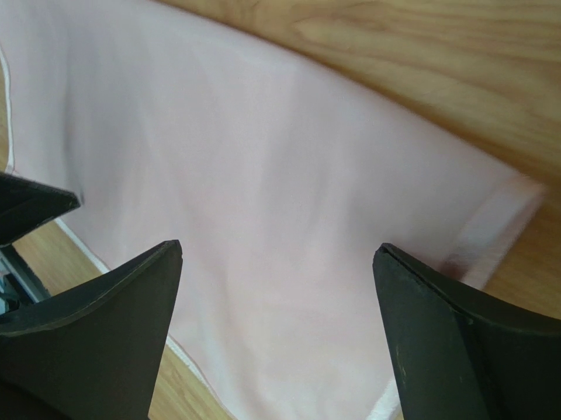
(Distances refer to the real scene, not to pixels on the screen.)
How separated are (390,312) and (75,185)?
13.16 inches

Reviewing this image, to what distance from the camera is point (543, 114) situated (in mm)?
126

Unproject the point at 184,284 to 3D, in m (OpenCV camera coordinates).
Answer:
(-0.070, 0.055, 0.275)

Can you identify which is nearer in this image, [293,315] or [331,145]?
[331,145]

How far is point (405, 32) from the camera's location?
0.148 metres

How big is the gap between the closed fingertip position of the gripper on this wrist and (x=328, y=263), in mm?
52

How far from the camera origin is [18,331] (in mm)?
65

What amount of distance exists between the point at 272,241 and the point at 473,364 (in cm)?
14.7

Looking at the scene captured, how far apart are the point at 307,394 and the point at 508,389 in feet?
0.576

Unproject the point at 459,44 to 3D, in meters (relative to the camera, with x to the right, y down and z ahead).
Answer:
(0.065, -0.061, 0.137)

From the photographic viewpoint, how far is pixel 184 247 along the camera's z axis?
0.874 feet

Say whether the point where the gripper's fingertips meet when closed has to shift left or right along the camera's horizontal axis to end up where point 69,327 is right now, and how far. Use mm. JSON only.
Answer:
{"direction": "left", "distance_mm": 39}

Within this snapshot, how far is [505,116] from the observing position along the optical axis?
0.133 meters

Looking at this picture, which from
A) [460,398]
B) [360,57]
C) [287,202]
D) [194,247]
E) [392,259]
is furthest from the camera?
[194,247]

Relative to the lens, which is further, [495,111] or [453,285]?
[495,111]

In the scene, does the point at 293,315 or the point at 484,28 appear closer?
the point at 484,28

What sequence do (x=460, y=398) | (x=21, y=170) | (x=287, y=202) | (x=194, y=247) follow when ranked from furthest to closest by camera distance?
(x=21, y=170)
(x=194, y=247)
(x=287, y=202)
(x=460, y=398)

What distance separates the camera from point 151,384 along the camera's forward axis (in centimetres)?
11.9

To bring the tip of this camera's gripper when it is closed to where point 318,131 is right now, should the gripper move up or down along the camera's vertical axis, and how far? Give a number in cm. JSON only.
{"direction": "up", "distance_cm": 5.4}

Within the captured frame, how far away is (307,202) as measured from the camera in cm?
19.4

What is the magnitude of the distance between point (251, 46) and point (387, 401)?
0.635ft

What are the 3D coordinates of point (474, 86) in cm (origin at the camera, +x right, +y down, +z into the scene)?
(7.1, -4.5, 13.7)

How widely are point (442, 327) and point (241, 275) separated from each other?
16.1 centimetres

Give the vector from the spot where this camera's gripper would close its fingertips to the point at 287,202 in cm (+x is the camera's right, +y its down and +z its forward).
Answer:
(0.6, -2.1, 5.2)

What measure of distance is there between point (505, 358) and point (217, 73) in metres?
0.198

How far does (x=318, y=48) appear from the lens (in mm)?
173

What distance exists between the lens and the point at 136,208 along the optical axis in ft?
0.975
